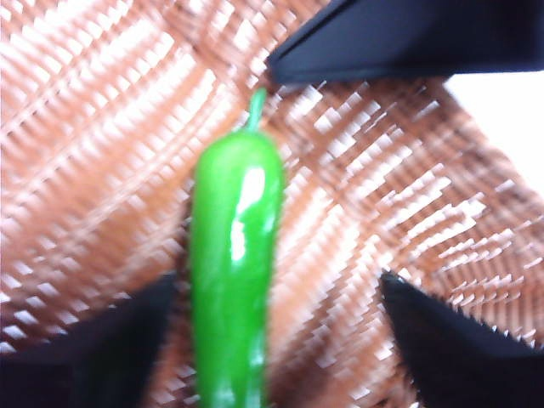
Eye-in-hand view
### Is the cucumber near (234,272) leftwards compared to the claw? Answer yes or no.
yes

